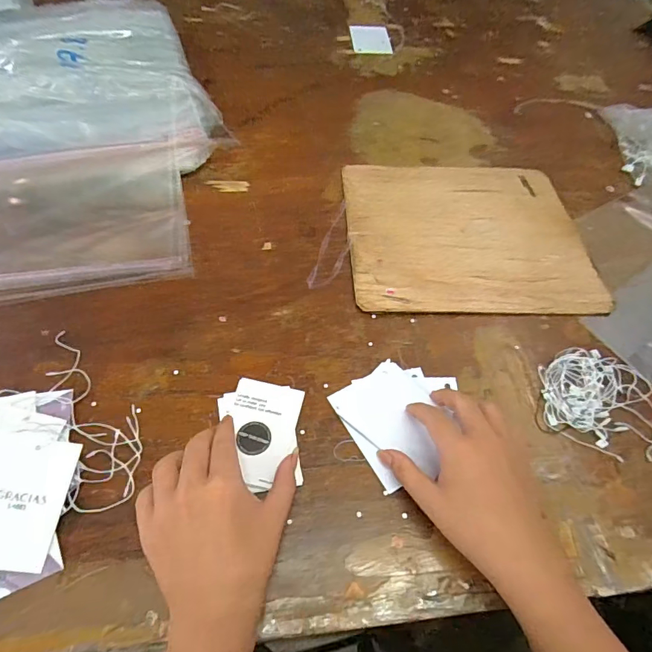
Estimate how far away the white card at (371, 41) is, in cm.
81.7
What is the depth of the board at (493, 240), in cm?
54.4
